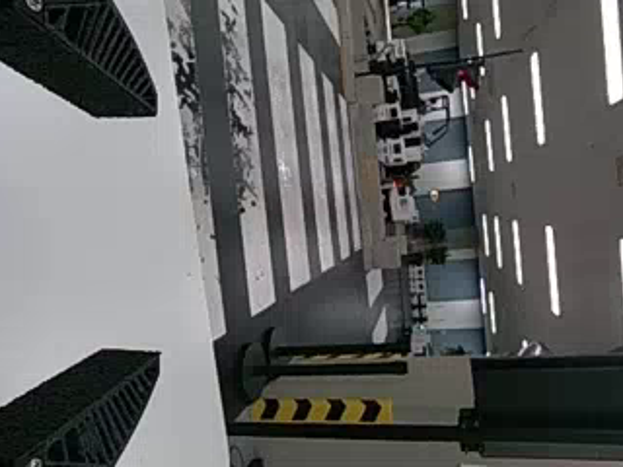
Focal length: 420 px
Question: How far off is the spot at (351,395) from whoever took this picture, in metres?
Answer: In this image, the depth of the spot at (351,395) is roughly 2.37 m.

Question: For this image, is the spot at (285,417) less than 5 m away from the camera? True or false?
Answer: true

Question: Depth order question: does the spot at (289,267) come after the spot at (324,47) going away from the camera? True or false?
Answer: false

